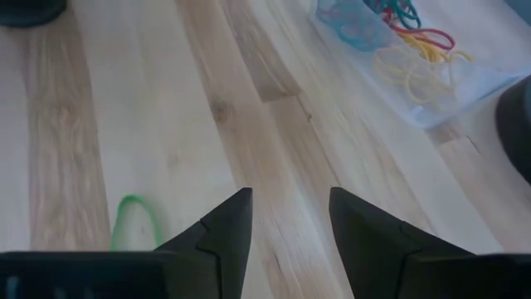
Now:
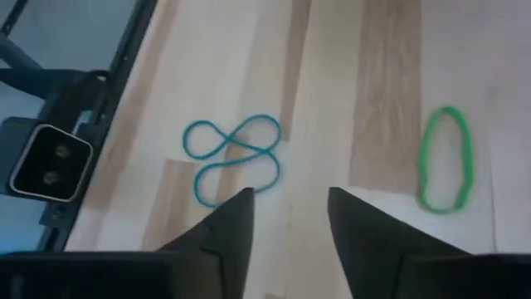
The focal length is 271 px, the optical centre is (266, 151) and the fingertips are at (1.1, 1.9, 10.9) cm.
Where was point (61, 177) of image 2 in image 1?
out of view
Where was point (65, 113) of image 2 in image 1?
out of view
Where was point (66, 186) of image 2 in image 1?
out of view
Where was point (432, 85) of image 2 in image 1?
[114, 176]
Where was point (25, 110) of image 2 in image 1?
out of view
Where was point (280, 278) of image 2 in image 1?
out of view
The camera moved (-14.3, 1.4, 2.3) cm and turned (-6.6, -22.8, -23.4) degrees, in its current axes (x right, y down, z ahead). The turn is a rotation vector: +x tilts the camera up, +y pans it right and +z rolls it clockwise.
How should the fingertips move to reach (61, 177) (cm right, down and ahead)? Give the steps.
In image 1: out of view, so can't triangulate
Estimated depth ≈ 17.3 cm
Right of the camera = (x − centre x) × depth ÷ focal length = (61 − 266) × 17.3 ÷ 271 = -13.1 cm
Down from the camera = (y − centre y) × depth ÷ focal length = (177 − 151) × 17.3 ÷ 271 = 1.7 cm
Offset = (right, down, depth) − fingertips = (-13.1, 1.7, 17.3) − (1.1, 1.9, 10.9) = (-14.2, -0.2, 6.4) cm
Between the fingers? no
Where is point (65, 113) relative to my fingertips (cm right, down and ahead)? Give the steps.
In image 1: out of view, so can't triangulate
Estimated depth ≈ 18.1 cm
Right of the camera ≈ -13.6 cm
Down from the camera ≈ -2.5 cm
Offset = (right, down, depth) − fingertips = (-13.6, -2.5, 18.1) − (1.1, 1.9, 10.9) = (-14.7, -4.4, 7.2) cm
Between the fingers? no
